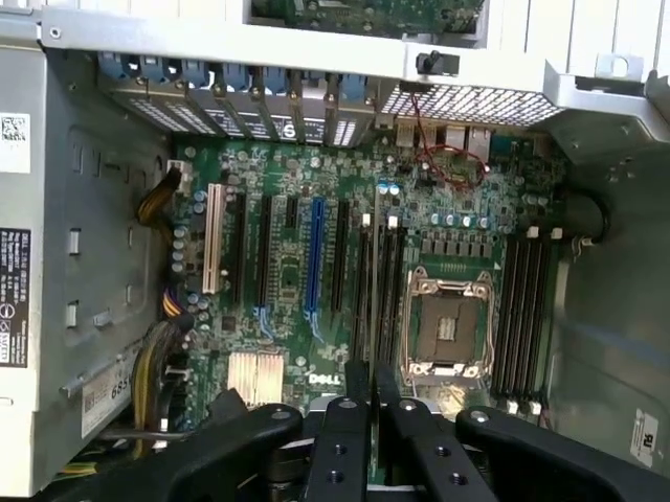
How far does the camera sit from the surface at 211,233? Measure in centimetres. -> 32.3 cm
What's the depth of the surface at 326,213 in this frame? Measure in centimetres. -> 33.9 cm
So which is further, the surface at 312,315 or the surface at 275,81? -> the surface at 312,315
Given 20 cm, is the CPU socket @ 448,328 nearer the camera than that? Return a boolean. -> false
